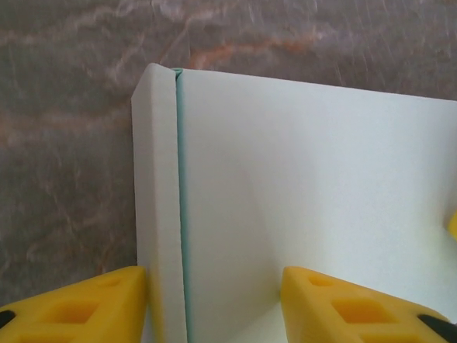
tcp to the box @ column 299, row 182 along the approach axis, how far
0.9 in
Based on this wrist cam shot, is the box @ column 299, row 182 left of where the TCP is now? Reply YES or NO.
NO
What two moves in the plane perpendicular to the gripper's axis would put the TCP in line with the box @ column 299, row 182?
right 1.1 in and up 0.9 in
